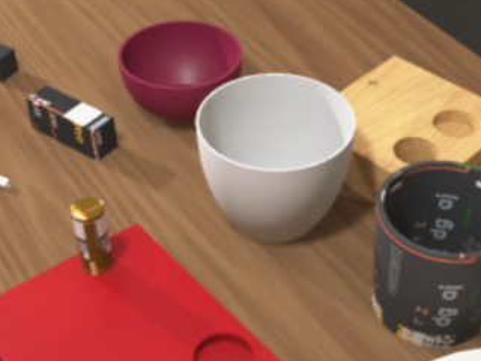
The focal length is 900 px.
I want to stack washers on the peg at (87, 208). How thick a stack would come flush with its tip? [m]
0.04
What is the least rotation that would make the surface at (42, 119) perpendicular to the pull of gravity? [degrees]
90
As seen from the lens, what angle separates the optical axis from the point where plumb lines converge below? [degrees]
49
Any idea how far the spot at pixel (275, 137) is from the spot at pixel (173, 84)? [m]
0.13
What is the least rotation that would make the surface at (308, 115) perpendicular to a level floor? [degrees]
7
